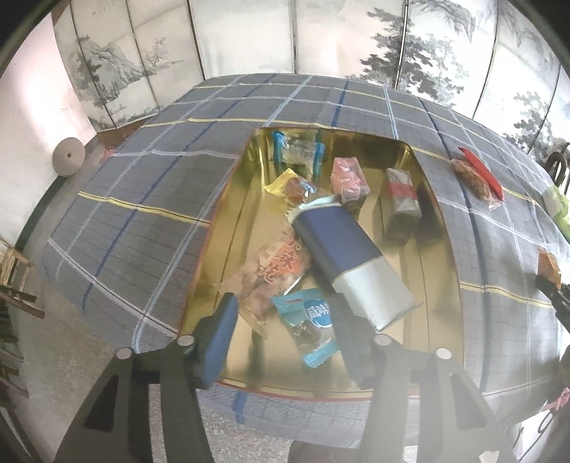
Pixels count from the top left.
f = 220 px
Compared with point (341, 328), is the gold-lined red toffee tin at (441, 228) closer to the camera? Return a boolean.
False
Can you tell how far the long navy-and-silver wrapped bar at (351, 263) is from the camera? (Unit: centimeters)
15 centimeters
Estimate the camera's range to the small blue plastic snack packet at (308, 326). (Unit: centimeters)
13 centimeters
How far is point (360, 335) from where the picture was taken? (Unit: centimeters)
8 centimeters
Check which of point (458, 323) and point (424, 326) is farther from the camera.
Point (424, 326)
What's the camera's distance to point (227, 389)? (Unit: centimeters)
13 centimeters
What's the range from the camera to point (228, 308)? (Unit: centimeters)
10 centimeters
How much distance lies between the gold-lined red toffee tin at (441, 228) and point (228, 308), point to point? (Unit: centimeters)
16 centimeters
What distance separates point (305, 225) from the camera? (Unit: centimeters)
16 centimeters
